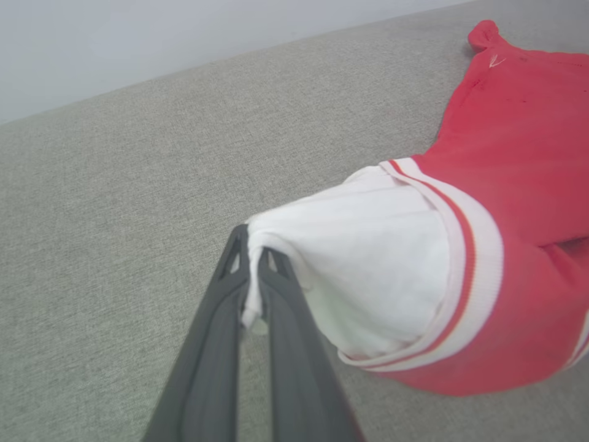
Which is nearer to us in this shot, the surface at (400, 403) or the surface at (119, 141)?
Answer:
The surface at (400, 403)
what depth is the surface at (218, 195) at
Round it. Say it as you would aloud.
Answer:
Twenty-two centimetres
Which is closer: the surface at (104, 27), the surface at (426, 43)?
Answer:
The surface at (426, 43)
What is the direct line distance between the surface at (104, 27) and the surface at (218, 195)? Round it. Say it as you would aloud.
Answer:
Forty-four centimetres
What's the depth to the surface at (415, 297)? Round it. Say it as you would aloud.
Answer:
Eleven centimetres
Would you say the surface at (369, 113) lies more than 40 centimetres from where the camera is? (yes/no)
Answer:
No
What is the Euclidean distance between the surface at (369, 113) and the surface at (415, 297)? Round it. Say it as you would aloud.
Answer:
Twenty centimetres
